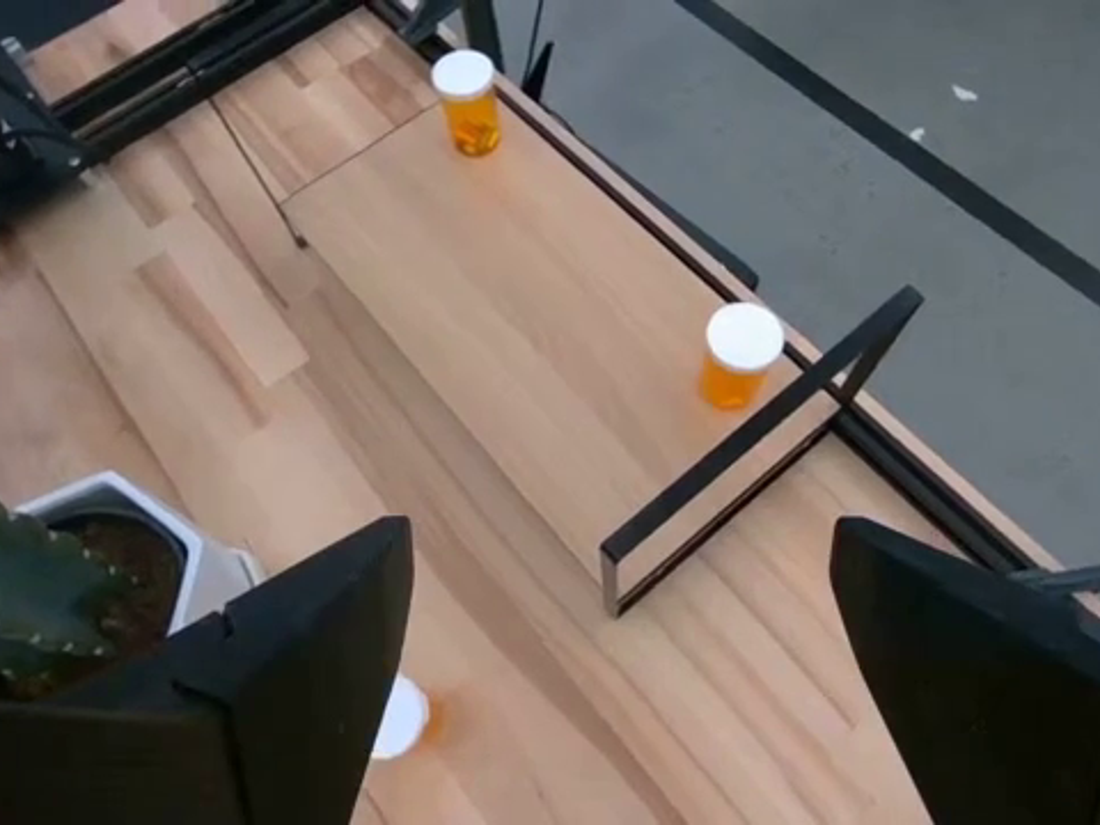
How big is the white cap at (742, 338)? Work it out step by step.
True span ≈ 4.4 cm
Opposite edges: (706, 338), (782, 338)
Span in pixels = 782 − 706 = 76 px
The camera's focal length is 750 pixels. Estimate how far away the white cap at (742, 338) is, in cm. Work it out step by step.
Distance = focal length × true span / span in pixels = 750 × 4.4 / 76 = 43.4 cm
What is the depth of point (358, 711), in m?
0.085
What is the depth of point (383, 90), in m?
0.689
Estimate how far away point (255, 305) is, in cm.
60.2
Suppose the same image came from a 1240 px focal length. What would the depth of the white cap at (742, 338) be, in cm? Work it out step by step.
Distance = focal length × true span / span in pixels = 1240 × 4.4 / 76 = 71.8 cm
